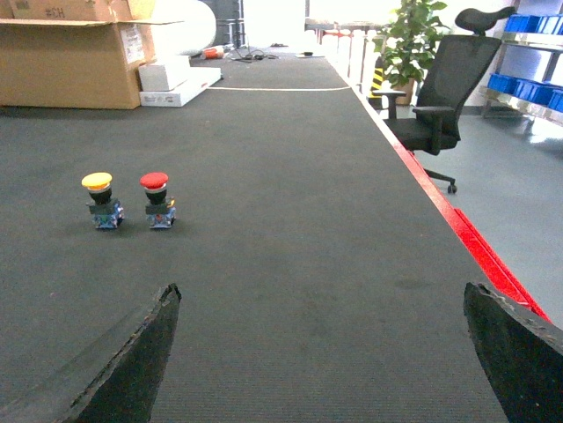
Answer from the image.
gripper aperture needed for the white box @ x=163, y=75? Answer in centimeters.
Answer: About 10.3 cm.
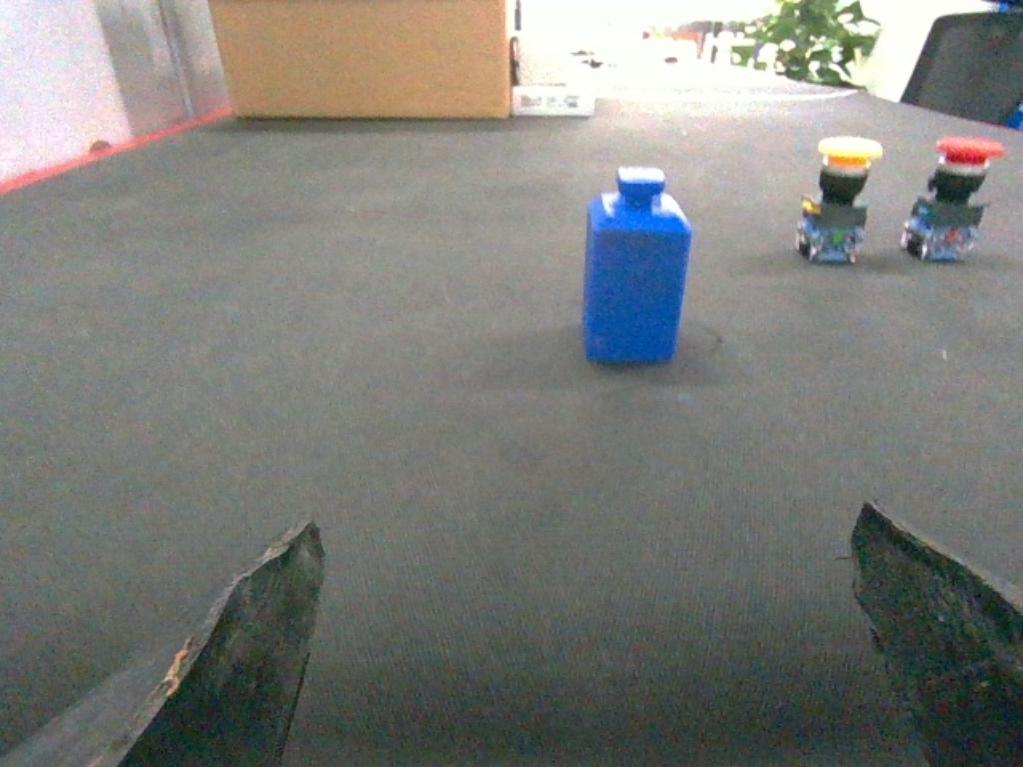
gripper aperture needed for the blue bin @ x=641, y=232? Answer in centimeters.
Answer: About 4.8 cm.
